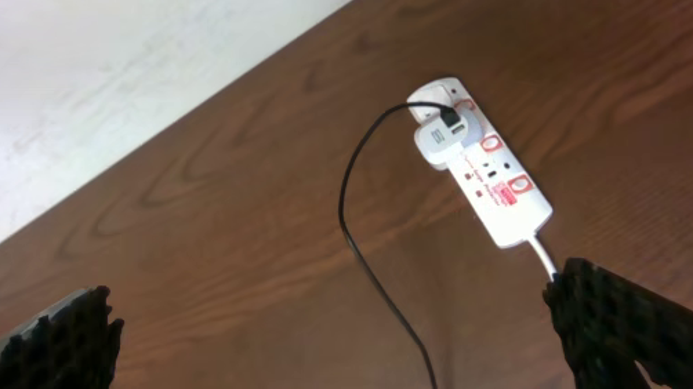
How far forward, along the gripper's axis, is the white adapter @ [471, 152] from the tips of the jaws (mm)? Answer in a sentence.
For the fingertips to be even with the white adapter @ [471, 152], the arm must advance 376 mm.

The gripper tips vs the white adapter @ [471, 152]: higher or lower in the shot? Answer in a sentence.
In the shot, the gripper tips appear lower than the white adapter @ [471, 152].

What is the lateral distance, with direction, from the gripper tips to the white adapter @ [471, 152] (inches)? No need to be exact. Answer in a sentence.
Seen from the wrist camera, the white adapter @ [471, 152] is offset from the fingertips by 7 in right.

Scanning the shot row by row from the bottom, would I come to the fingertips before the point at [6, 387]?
No.

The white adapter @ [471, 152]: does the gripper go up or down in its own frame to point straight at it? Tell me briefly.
The gripper should go down.

